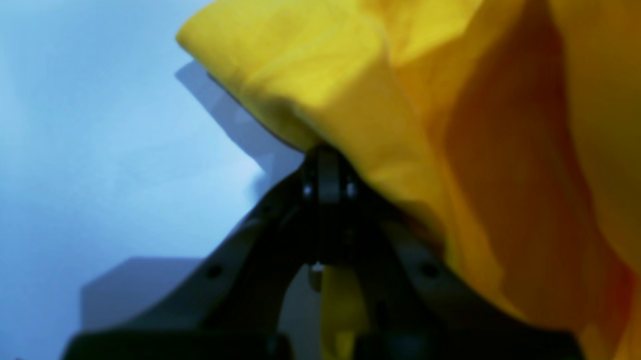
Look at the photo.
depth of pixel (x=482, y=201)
about 129 mm
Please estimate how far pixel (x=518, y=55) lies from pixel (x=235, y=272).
about 151 mm
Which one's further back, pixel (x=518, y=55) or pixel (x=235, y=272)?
pixel (x=518, y=55)
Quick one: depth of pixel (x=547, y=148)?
about 134 mm
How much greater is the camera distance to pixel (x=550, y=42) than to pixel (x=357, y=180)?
about 31 mm
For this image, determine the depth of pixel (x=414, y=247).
about 71 mm
